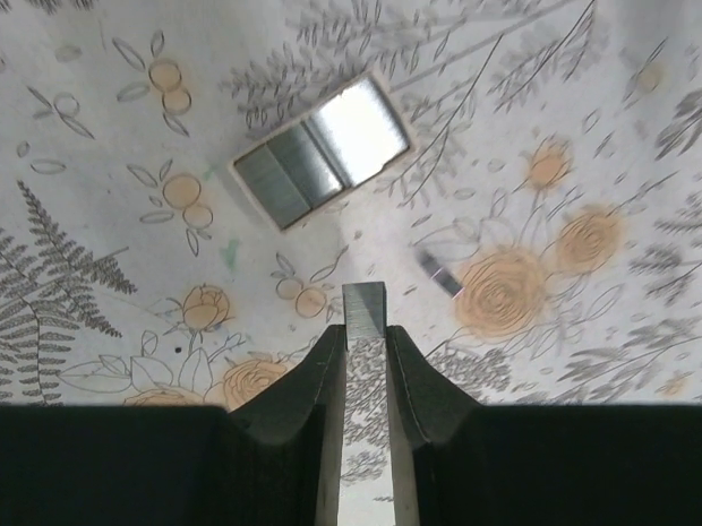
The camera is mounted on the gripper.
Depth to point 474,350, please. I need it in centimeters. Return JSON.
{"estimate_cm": 20.6}
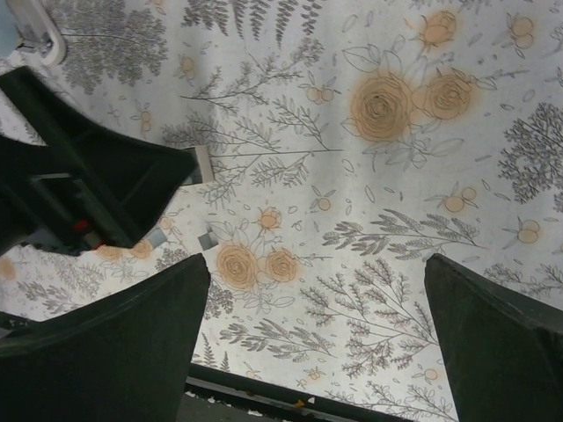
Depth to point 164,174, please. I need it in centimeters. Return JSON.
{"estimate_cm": 25.4}
